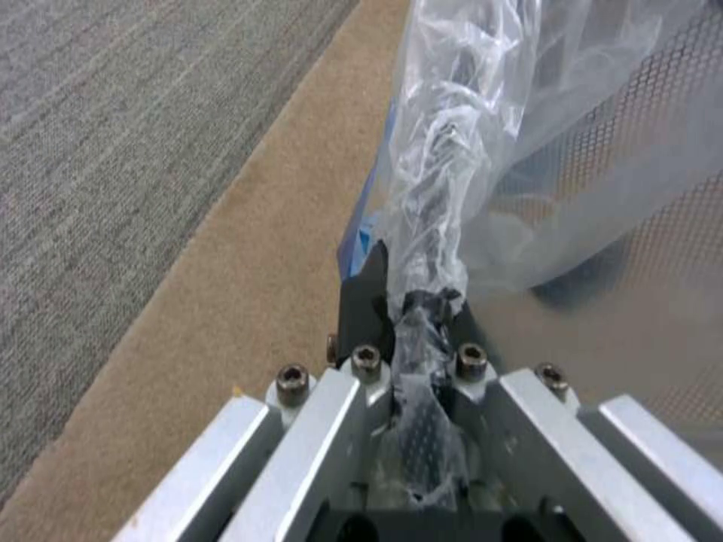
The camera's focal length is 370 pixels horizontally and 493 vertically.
Is it the surface at <215, 216> or the surface at <126, 62> that's closer to the camera?
a. the surface at <215, 216>
b. the surface at <126, 62>
a
Say the depth of the surface at <175, 359>.
a. 15.7 inches
b. 7.5 inches
a
In three-dimensional space, how far apart are the surface at <355, 167> and the surface at <215, 216>?
a. 8.7 inches
b. 6.2 inches
a
Let me know the depth of the surface at <167, 381>.
a. 15.3 inches
b. 31.1 inches
a
What's the camera depth reading for the surface at <355, 167>?
a. 41.3 inches
b. 133.7 inches
c. 74.3 inches
d. 23.0 inches
d
How far into the scene is the surface at <10, 150>, counting from the camera?
a. 8.8 inches
b. 35.8 inches
c. 17.8 inches
d. 4.4 inches
c
How much distance separates the camera from the surface at <213, 388>?
a. 3.6 inches
b. 15.6 inches
c. 7.5 inches
d. 32.7 inches
b
Next, the distance between the surface at <167, 381> and the surface at <126, 62>.
a. 23.8 inches
b. 16.1 inches
b
